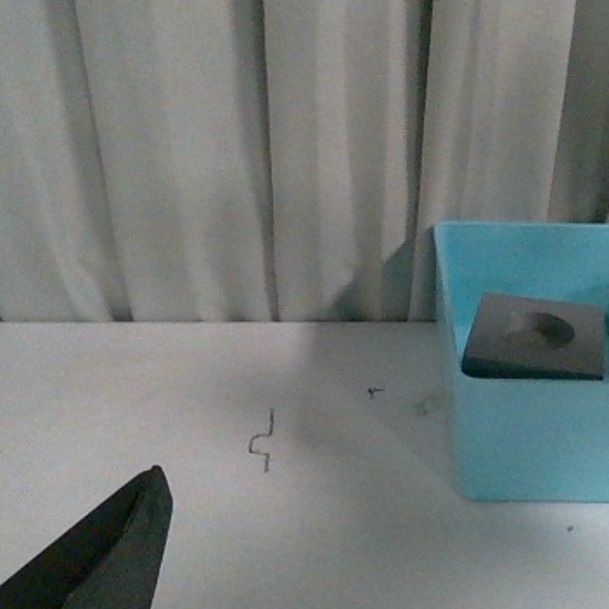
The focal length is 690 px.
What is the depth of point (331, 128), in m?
0.533
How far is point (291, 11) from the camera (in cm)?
48.3
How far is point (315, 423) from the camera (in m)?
0.523
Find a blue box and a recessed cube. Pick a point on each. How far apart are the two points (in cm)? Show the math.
Blue box: pixel (602, 455), depth ≈ 42.7 cm
Recessed cube: pixel (525, 338), depth ≈ 47.9 cm
Offset in the image plane ≈ 8.1 cm
Depth offset = 47.9 - 42.7 = 5.2 cm
Total distance = √(offset in the image plane² + depth offset²) = √(8.1² + 5.2²) = 9.6 cm
